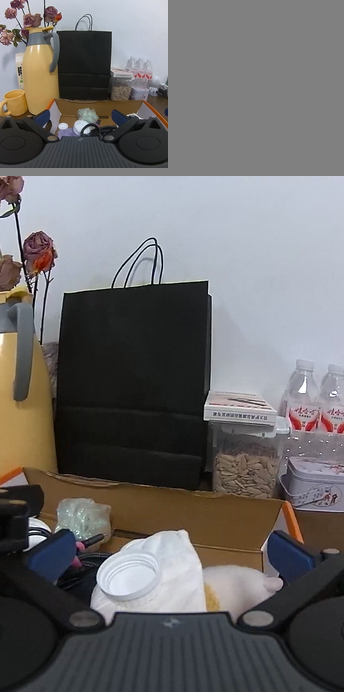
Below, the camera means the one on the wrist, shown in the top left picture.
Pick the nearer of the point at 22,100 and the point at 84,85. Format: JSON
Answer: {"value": "point at 22,100"}
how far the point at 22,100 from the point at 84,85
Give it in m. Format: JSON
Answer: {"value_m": 0.278}
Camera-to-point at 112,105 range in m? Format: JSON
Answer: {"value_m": 0.309}
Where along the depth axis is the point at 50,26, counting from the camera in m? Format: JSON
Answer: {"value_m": 0.254}
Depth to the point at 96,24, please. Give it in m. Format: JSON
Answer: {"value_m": 0.463}
